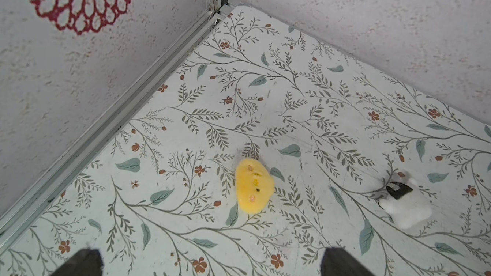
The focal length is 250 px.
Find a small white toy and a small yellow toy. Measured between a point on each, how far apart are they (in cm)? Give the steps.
Small white toy: at (406, 205), depth ≈ 29.0 cm
Small yellow toy: at (252, 178), depth ≈ 30.0 cm
Gap across the image ≈ 18.4 cm
Depth gap = 30.0 - 29.0 = 1.0 cm
Straight-line distance = √(gap across the image² + depth gap²) = √(18.4² + 1.0²) = 18.4 cm
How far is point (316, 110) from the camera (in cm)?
37.5
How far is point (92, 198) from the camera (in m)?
0.31
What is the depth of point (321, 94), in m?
0.39
